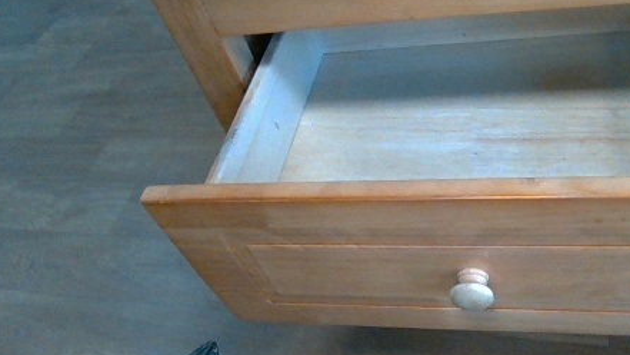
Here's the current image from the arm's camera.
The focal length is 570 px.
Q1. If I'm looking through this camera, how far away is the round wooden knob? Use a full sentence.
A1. By my estimate, the round wooden knob is 32.8 cm from the camera.

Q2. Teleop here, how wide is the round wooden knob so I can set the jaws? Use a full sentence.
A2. A gripper closing on the round wooden knob needs an opening of about 2.2 cm.

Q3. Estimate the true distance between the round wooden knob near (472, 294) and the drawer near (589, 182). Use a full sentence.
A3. The distance of the round wooden knob near (472, 294) from the drawer near (589, 182) is about 9.7 cm.

